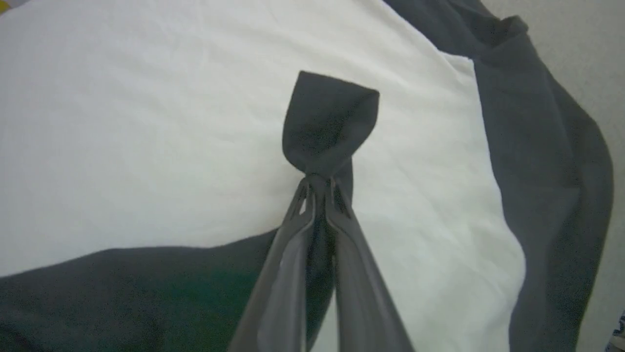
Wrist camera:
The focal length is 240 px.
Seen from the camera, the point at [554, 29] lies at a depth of 19.7 centimeters.
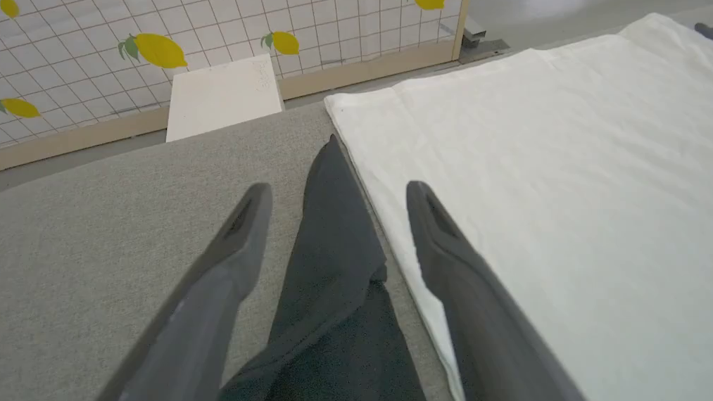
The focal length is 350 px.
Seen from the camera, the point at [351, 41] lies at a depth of 78.6 centimeters.
